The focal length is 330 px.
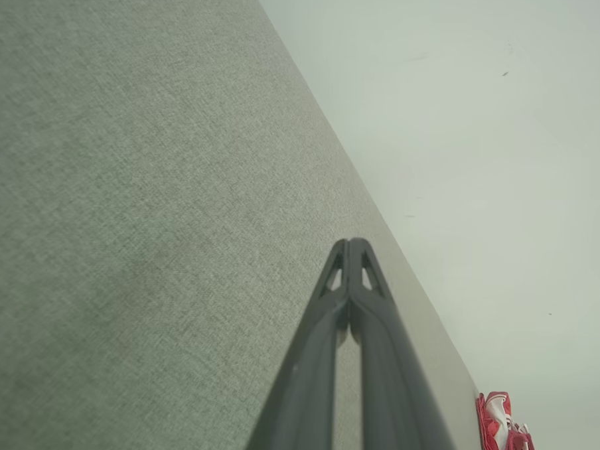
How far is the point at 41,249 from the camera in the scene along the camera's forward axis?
130 millimetres

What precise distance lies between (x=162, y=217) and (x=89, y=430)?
0.098 m

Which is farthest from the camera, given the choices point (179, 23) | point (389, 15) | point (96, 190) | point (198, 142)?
point (389, 15)

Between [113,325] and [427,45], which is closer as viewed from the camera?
[113,325]

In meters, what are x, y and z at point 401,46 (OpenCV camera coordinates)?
(0.161, -0.286, 0.503)

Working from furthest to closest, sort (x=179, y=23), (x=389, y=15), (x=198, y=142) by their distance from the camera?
(x=389, y=15) → (x=179, y=23) → (x=198, y=142)

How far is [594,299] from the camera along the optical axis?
623mm

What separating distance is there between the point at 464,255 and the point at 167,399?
65.2cm

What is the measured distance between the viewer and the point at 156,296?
160 millimetres

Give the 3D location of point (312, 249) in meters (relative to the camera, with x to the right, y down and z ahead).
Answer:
(0.012, 0.022, 0.286)

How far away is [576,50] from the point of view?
442mm

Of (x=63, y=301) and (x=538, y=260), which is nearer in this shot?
(x=63, y=301)

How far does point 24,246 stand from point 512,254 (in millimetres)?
745

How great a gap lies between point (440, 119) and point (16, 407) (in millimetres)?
599

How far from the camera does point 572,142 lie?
1.643 ft

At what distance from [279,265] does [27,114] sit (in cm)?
15.5

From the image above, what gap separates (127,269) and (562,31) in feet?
2.103

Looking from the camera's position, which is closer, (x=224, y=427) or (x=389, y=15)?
(x=224, y=427)

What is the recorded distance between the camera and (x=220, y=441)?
0.507 feet

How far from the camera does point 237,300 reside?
196 mm

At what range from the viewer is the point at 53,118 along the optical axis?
0.499 ft

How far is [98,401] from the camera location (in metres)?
0.125

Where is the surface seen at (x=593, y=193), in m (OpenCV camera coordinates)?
(0.553, -0.062, 0.527)
